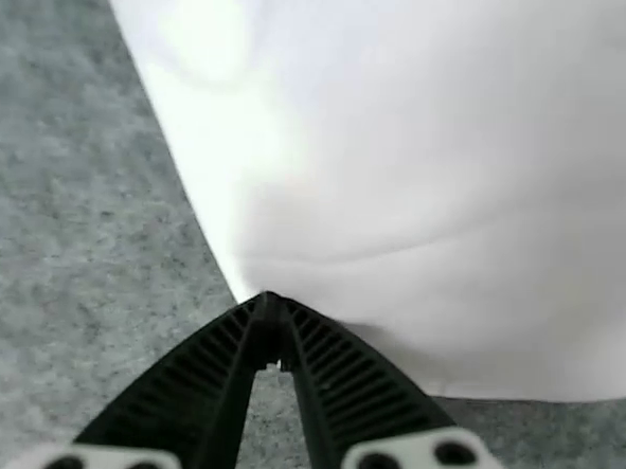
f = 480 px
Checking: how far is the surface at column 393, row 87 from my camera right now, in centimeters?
10.0
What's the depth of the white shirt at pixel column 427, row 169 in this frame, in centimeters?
11.0
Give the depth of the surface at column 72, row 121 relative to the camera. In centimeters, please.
10.5
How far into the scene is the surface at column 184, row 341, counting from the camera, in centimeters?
10.6
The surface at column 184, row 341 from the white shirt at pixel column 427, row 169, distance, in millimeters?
66
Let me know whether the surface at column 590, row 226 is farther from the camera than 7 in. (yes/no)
No
